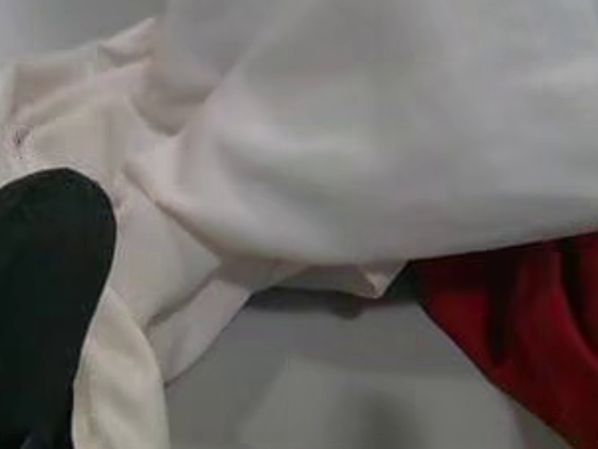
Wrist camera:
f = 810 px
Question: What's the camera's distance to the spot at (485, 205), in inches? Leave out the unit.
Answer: 6.7

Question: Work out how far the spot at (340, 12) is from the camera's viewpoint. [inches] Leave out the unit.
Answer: 7.4

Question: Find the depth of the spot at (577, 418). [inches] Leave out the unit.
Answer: 6.4

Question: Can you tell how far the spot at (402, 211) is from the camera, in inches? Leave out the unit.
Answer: 7.0

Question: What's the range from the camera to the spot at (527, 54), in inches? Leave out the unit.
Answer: 6.6

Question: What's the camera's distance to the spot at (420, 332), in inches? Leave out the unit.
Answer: 7.6

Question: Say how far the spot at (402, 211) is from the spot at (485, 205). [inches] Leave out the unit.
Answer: 0.7

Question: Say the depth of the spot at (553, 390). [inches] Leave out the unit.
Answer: 6.6

